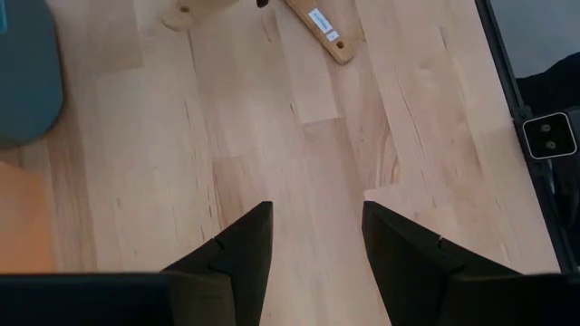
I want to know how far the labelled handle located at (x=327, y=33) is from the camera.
about 30.3 centimetres
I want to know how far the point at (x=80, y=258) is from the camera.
about 25.0 centimetres
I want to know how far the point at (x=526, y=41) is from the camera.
about 35.1 centimetres
